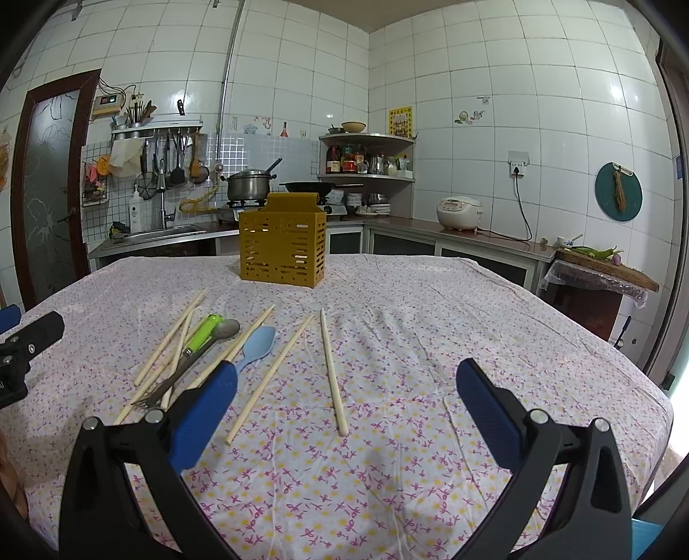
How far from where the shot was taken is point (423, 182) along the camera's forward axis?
72.50 inches

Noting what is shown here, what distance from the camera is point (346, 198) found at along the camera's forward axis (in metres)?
2.053

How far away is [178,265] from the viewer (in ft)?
1.737

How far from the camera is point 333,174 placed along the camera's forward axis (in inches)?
74.32

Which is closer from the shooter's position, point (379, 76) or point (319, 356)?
point (319, 356)

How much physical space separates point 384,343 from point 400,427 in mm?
123

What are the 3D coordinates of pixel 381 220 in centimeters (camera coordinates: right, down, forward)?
(23.3, -40.1, 166.1)

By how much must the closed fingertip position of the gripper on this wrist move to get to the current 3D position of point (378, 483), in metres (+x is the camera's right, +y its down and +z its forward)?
(0.020, 0.089, 0.001)

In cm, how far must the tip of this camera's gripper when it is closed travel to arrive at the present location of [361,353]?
14.7

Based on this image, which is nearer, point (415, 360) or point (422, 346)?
point (415, 360)

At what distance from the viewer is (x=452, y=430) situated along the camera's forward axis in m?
0.169

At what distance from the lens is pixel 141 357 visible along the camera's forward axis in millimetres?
215

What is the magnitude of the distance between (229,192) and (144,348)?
124.9 cm

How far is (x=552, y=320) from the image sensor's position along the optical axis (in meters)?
0.335

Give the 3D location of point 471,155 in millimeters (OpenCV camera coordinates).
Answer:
(854, -863, 1500)

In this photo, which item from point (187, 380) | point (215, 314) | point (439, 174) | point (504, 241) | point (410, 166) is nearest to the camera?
point (187, 380)

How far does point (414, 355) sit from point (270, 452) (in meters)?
0.179

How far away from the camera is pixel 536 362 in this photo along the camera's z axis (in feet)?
0.786

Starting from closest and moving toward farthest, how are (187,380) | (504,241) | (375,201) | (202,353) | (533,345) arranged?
1. (187,380)
2. (202,353)
3. (533,345)
4. (504,241)
5. (375,201)

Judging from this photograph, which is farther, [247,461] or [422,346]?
[422,346]

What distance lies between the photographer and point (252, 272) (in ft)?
1.554

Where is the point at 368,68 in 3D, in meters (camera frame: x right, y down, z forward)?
(0.224, -2.051, 1.925)

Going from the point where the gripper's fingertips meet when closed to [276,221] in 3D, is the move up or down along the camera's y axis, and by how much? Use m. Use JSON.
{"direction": "up", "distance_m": 0.143}

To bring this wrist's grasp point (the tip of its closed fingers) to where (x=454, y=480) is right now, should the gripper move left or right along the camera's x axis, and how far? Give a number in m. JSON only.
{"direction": "right", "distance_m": 0.070}

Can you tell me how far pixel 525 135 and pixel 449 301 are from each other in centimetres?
153.7

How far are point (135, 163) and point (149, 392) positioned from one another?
1481 mm

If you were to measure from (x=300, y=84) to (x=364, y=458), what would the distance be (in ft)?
7.285
